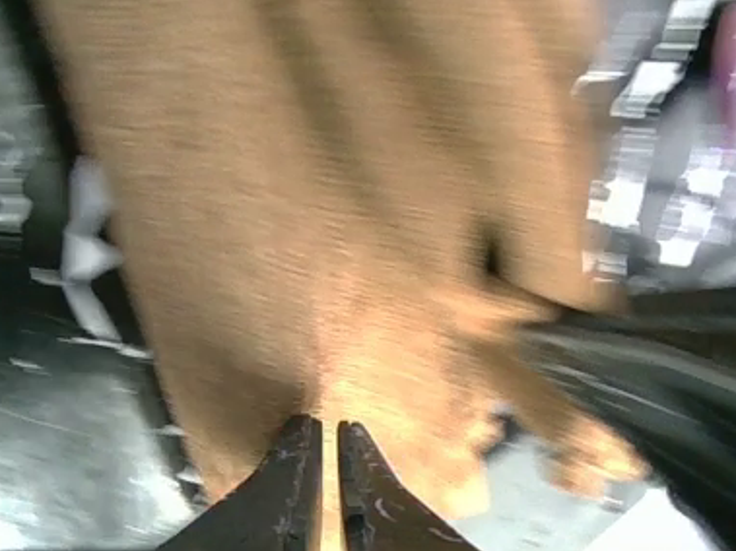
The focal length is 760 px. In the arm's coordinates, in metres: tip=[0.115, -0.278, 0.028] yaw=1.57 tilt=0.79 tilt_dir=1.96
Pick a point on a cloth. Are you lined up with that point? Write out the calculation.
Cloth: pixel (321, 63)
Spot straight below the gripper: (316, 426)
Gap right in the picture ~ 0.001 m
Gap up in the picture ~ 0.071 m
Picture right, in the arm's axes = (cos(yaw), sin(yaw)) = (cos(1.57), sin(1.57)) = (0.001, 1.000)
Picture up, in the arm's axes = (-sin(yaw), cos(yaw)) = (-1.000, 0.001)
Move = gap right * picture right + gap up * picture up = 0.001 * (0.001, 1.000) + 0.071 * (-1.000, 0.001) = (-0.071, 0.001) m
Goal = tip + move = (0.115, -0.278) + (-0.071, 0.001) = (0.044, -0.277) m
Distance to move = sqrt((-0.071)**2 + 0.001**2) = 0.071 m
Lined up (within 0.02 m)? 0.071 >= 0.02, so no
